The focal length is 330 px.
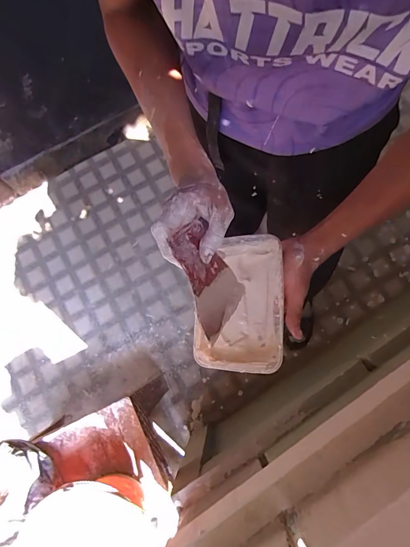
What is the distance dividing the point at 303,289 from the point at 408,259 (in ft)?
3.92

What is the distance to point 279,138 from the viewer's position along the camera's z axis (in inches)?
19.71

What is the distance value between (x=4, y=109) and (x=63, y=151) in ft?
1.03

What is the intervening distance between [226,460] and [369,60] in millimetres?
778

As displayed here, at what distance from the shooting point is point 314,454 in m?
0.50

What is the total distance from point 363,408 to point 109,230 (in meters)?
1.25

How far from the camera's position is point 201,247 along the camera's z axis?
1.141ft

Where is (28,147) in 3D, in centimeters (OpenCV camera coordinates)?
(-71.3, -50.6, 133.8)

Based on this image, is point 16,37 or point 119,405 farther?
point 16,37

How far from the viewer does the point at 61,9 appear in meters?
1.15

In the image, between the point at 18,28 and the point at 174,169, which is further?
the point at 18,28

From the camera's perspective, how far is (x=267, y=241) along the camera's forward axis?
42.3cm

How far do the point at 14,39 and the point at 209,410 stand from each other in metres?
1.45

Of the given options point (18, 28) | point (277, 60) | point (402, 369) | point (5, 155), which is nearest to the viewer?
point (277, 60)

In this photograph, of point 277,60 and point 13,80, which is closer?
point 277,60

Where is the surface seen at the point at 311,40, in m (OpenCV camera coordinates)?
(0.098, -0.214, 0.306)

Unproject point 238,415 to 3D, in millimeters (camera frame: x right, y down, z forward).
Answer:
(128, 538, 1257)

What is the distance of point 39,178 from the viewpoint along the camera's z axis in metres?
1.48

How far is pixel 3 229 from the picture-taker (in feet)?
4.86

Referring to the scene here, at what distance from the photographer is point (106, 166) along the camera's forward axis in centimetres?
154.3

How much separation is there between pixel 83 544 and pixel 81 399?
664 mm

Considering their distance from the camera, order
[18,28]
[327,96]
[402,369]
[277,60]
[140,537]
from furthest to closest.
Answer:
[18,28] > [140,537] > [402,369] > [327,96] > [277,60]

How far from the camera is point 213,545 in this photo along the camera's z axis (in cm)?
47.2
